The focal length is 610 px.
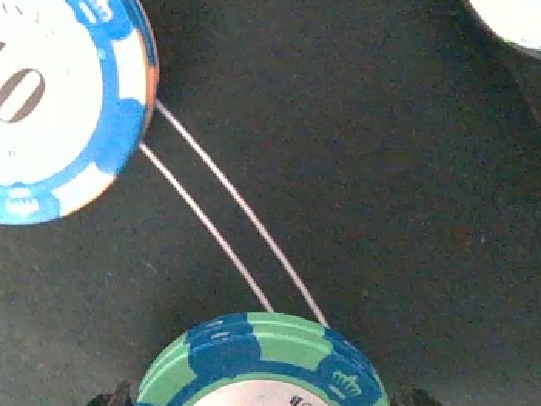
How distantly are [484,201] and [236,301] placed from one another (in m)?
0.043

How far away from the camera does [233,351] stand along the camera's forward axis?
8.4 cm

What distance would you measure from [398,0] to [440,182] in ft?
0.093

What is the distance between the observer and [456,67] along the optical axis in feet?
0.302

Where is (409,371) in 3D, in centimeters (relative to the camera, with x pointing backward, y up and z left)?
(-10.4, -2.9, -2.4)

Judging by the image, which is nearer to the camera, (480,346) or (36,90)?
(36,90)

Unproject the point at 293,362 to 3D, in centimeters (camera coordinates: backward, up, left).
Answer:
(-8.4, -2.2, -0.3)

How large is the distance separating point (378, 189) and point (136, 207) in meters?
0.039

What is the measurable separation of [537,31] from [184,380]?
0.218ft

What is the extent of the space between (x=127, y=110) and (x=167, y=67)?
1.4 centimetres

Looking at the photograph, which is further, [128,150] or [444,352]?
[444,352]

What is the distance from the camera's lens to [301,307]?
3.97 inches

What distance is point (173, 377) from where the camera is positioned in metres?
0.085

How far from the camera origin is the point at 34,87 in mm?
80

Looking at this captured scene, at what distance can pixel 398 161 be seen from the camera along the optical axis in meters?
0.095

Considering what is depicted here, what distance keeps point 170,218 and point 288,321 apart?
2.6cm

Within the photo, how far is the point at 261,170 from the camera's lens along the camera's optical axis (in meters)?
0.095

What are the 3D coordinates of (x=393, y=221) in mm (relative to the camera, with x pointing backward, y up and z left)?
(-98, -3, -20)

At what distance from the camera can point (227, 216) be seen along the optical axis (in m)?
0.097

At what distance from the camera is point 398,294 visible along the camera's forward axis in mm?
101
